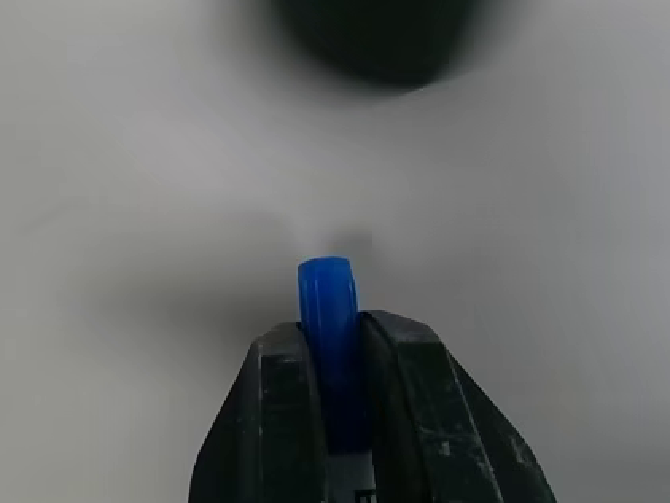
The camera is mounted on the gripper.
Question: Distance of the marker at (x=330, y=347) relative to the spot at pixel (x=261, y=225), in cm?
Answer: About 4.2 centimetres apart.

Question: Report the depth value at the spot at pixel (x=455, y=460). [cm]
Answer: 6.6 centimetres or so.

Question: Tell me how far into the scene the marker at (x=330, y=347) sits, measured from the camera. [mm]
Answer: Somewhere near 97 millimetres.

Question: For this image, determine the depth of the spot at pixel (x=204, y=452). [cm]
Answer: The camera is 6.8 centimetres from the spot at pixel (x=204, y=452).

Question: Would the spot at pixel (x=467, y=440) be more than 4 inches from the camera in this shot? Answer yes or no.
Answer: no

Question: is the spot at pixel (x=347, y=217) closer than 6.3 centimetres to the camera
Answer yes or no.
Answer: no

